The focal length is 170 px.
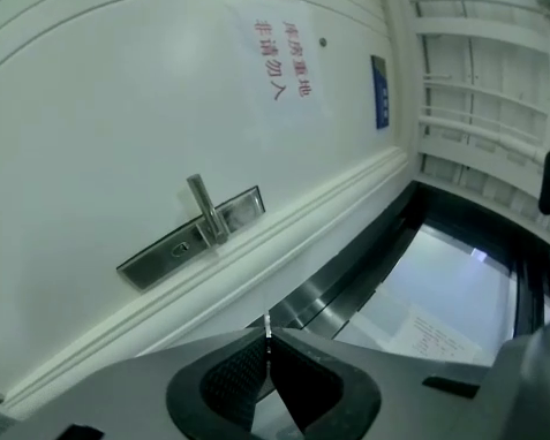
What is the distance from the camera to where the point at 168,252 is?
29.4 cm

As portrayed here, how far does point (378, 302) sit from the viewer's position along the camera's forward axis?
59.9cm

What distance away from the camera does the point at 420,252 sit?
0.750 m

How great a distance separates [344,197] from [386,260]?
1.511ft

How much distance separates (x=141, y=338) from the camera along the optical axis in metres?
0.256

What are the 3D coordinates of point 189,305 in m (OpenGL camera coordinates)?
(-0.180, -0.179, -0.312)

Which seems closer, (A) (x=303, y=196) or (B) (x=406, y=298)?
(A) (x=303, y=196)

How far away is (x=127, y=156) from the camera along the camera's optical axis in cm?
21.4

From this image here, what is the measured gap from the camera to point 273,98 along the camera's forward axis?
0.336m

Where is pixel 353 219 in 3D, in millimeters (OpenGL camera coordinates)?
(308, 7, -663)

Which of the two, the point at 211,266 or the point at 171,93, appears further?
the point at 211,266

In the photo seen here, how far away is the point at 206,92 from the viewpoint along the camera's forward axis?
258mm

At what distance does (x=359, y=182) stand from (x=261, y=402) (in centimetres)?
81.6

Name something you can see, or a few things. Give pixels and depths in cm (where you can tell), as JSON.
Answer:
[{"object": "key", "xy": [268, 321]}, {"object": "small dark keyhole", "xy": [181, 248], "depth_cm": 30.8}]

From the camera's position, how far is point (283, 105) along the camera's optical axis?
35.6 cm

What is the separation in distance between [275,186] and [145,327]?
43.2 cm

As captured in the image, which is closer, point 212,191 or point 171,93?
point 171,93

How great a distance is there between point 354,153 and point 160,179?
58.4 cm
